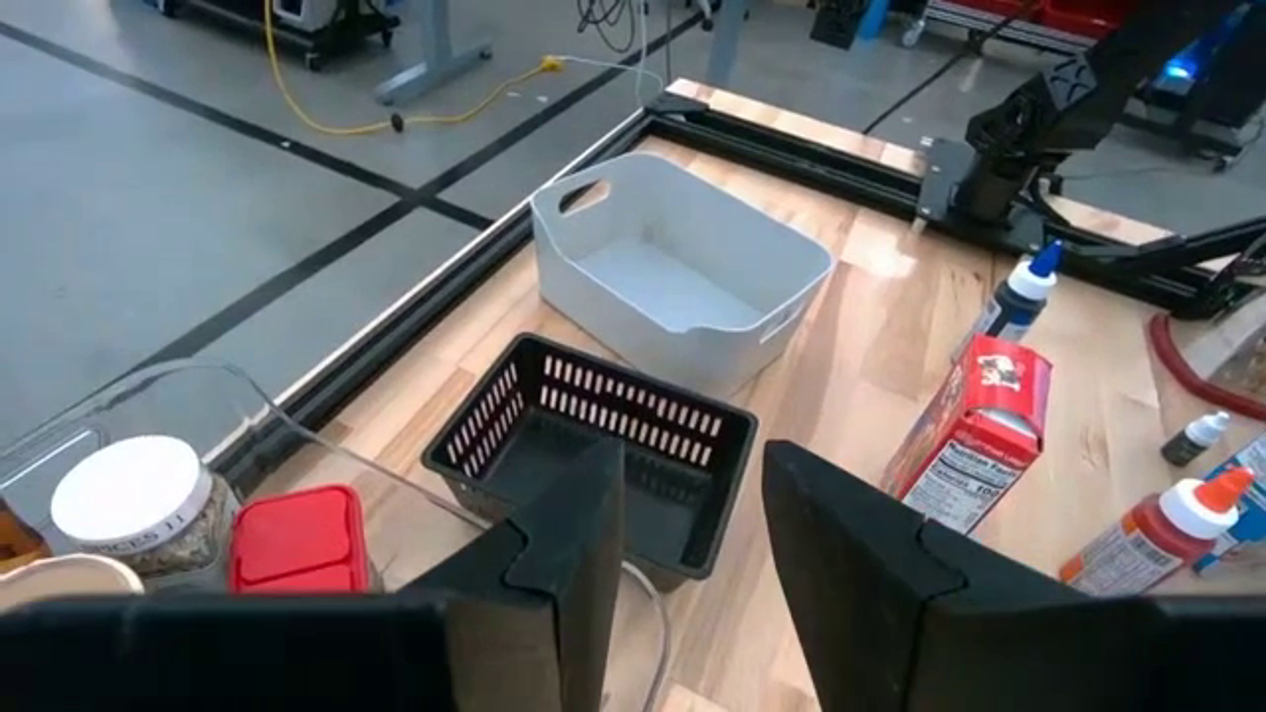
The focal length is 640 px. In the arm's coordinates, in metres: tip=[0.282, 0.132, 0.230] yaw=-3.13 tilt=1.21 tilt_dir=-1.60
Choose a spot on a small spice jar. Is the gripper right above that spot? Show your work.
Small spice jar: pixel (143, 507)
Spot straight below the gripper: below the image
Error right in the image ≈ -0.173 m
Error up in the image ≈ 0.065 m
Image right, in the arm's axes = (cos(yaw), sin(yaw)) = (cos(-3.13), sin(-3.13)) = (-1.000, -0.012)
Image up, in the arm's axes = (-sin(yaw), cos(yaw)) = (0.012, -1.000)
Move = error right * image right + error up * image up = -0.173 * (-1.000, -0.012) + 0.065 * (0.012, -1.000) = (0.174, -0.063) m
Target = tip + move = (0.282, 0.132) + (0.174, -0.063) = (0.456, 0.069) m
Length of the move = sqrt(0.174^2 + (-0.063)^2) = 0.185 m
Lined up (within 0.02 m)? 0.185 >= 0.02, so no
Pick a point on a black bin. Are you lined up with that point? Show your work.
Black bin: pixel (556, 398)
Spot straight below the gripper: below the image
Error right in the image ≈ -0.040 m
Error up in the image ≈ 0.225 m
Image right, in the arm's axes = (cos(yaw), sin(yaw)) = (cos(-3.13), sin(-3.13)) = (-1.000, -0.012)
Image up, in the arm's axes = (-sin(yaw), cos(yaw)) = (0.012, -1.000)
Move = error right * image right + error up * image up = -0.040 * (-1.000, -0.012) + 0.225 * (0.012, -1.000) = (0.043, -0.225) m
Target = tip + move = (0.282, 0.132) + (0.043, -0.225) = (0.325, -0.093) m
Length of the move = sqrt(0.043^2 + (-0.225)^2) = 0.229 m
Lined up (within 0.02 m)? 0.229 >= 0.02, so no
